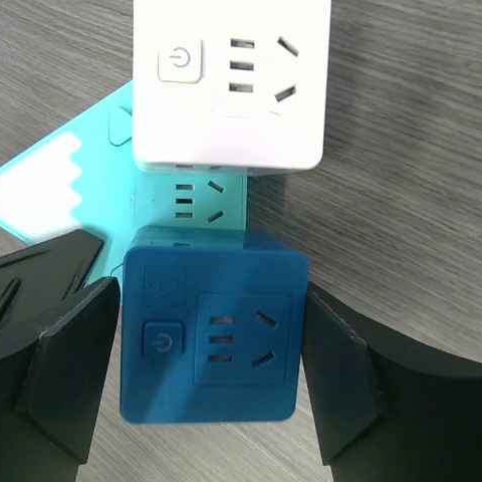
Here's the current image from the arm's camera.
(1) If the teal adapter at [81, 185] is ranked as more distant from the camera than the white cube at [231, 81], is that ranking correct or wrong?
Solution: Correct.
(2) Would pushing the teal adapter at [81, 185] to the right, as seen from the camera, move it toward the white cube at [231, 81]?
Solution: Yes.
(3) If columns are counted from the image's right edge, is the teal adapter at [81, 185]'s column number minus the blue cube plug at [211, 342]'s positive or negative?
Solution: Positive.
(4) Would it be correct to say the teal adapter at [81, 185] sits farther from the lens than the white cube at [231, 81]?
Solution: Yes.
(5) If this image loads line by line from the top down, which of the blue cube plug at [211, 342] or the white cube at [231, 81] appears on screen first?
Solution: The white cube.
